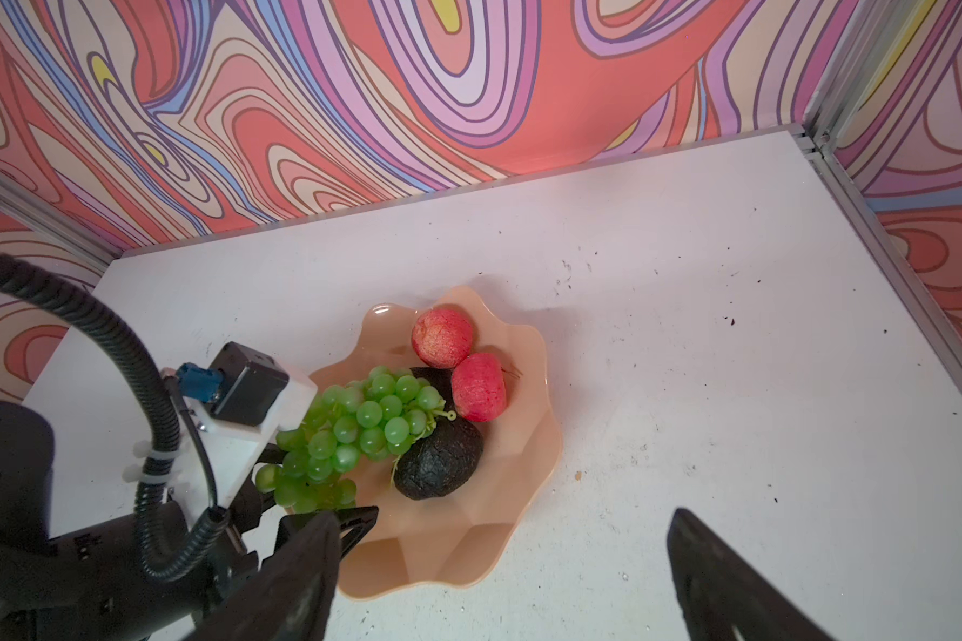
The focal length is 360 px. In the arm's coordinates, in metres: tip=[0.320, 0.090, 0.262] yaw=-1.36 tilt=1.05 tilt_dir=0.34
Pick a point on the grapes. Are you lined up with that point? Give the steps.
Grapes: at (360, 420)
Where the gripper would land if it went straight down: (563, 555)
Error right in the picture ≈ -0.138 m
Error up in the picture ≈ 0.082 m
Picture right, in the arm's axes = (cos(yaw), sin(yaw)) = (cos(-1.36), sin(-1.36)) = (0.209, -0.978)
Picture up, in the arm's axes = (-sin(yaw), cos(yaw)) = (0.978, 0.209)
Move = error right * picture right + error up * picture up = -0.138 * (0.209, -0.978) + 0.082 * (0.978, 0.209) = (0.051, 0.152) m
Goal = tip + move = (0.320, 0.090) + (0.051, 0.152) = (0.371, 0.242) m
Length of the move = sqrt(0.051^2 + 0.152^2) = 0.160 m
Lined up (within 0.02 m)? 0.160 >= 0.02, so no
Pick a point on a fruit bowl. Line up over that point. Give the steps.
Fruit bowl: at (477, 539)
Where the gripper would land if it went straight down: (563, 555)
Error right in the picture ≈ -0.062 m
Error up in the picture ≈ 0.009 m
Picture right, in the arm's axes = (cos(yaw), sin(yaw)) = (cos(-1.36), sin(-1.36)) = (0.209, -0.978)
Picture up, in the arm's axes = (-sin(yaw), cos(yaw)) = (0.978, 0.209)
Move = error right * picture right + error up * picture up = -0.062 * (0.209, -0.978) + 0.009 * (0.978, 0.209) = (-0.004, 0.063) m
Goal = tip + move = (0.320, 0.090) + (-0.004, 0.063) = (0.316, 0.153) m
Length of the move = sqrt((-0.004)^2 + 0.063^2) = 0.063 m
Lined up before moving (within 0.02 m)? 0.063 >= 0.02, so no
